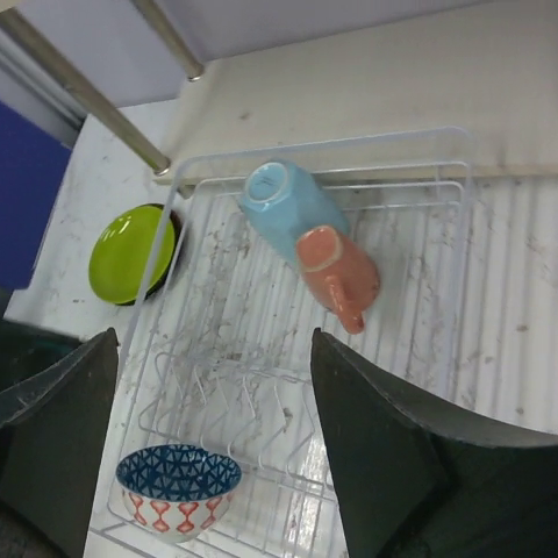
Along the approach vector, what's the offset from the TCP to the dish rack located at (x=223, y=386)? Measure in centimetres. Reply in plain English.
The remaining forward travel before the fingers are even with the dish rack is 17 centimeters.
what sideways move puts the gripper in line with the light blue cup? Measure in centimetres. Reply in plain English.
Measured left/right from the fingertips, the light blue cup sits 6 centimeters right.
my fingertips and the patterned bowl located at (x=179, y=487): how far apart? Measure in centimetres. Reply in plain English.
The patterned bowl lies roughly 38 centimeters from the fingertips.
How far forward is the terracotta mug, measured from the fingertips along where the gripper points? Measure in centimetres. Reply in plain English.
The forward offset of the terracotta mug from the gripper's fingertips along the gripper's axis is 18 centimeters.
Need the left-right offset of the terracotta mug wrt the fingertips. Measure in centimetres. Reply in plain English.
Measured left/right from the fingertips, the terracotta mug sits 11 centimeters right.
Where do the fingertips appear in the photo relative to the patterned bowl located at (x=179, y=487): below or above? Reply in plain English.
In the photo, the fingertips are above the patterned bowl located at (x=179, y=487).
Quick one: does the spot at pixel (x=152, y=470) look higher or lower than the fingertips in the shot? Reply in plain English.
The spot at pixel (x=152, y=470) is lower in the shot.
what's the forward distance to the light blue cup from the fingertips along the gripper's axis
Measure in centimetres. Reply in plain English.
To be level with the light blue cup, the gripper must still advance 25 centimeters.
